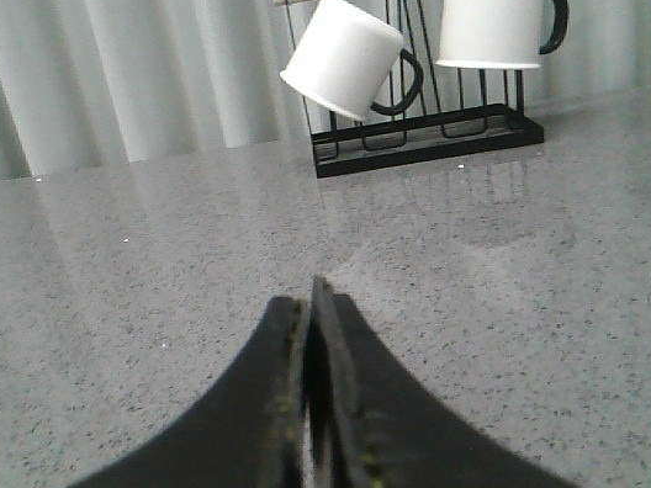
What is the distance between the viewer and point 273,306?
0.363 ft

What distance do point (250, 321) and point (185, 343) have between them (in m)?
0.041

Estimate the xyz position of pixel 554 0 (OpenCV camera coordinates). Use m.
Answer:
(0.221, -0.235, 0.582)

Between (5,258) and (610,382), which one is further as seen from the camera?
(5,258)

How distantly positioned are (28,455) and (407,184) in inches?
14.60

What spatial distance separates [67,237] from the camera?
558 mm

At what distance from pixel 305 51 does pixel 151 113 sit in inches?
11.90

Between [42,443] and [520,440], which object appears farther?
[42,443]

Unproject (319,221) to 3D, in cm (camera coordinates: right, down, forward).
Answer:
(-0.5, -1.9, 50.2)

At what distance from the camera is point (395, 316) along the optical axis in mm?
354

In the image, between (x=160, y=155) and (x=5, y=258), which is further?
(x=160, y=155)

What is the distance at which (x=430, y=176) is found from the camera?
1.844 ft

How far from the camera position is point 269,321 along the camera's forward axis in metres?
0.103

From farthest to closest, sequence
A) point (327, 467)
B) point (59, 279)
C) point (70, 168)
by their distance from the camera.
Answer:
point (70, 168)
point (59, 279)
point (327, 467)

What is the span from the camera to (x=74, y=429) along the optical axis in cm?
30.6

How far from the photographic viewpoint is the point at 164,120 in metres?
0.770

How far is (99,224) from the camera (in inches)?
22.72

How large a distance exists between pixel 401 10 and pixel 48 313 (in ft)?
1.444

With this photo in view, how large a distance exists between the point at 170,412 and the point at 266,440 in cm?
25.8

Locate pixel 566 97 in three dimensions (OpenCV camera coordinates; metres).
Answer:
(0.299, -0.182, 0.757)

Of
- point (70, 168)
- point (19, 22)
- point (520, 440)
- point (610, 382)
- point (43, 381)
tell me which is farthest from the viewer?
point (70, 168)

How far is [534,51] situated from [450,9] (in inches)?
3.32

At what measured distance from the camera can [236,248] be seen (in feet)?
1.569
